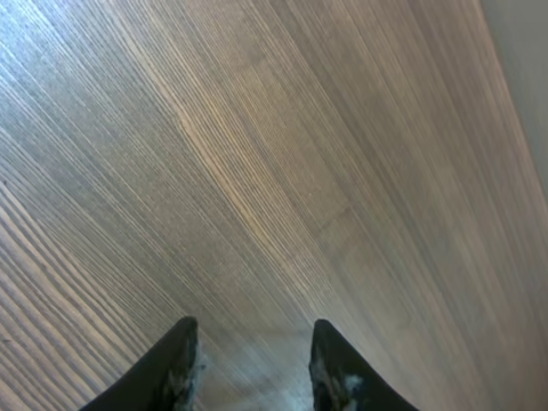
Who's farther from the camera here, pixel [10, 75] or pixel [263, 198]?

pixel [263, 198]

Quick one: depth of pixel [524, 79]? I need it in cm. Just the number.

46.7

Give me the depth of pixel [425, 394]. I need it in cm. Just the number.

45.5

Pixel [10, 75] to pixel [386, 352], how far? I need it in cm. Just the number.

43.0

